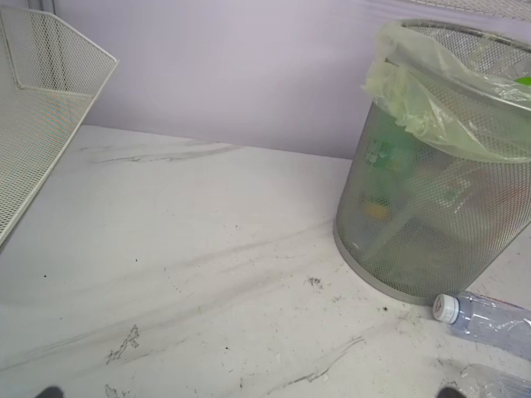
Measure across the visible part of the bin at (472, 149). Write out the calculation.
Physical span: about 32.4 cm
Opposite edges: (456, 291), (522, 42)
Span in the image = sqrt((522 - 456)^2 + (291 - 42)^2) = 258 px
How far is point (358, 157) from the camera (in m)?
0.490
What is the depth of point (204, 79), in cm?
67.0
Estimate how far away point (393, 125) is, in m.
0.406
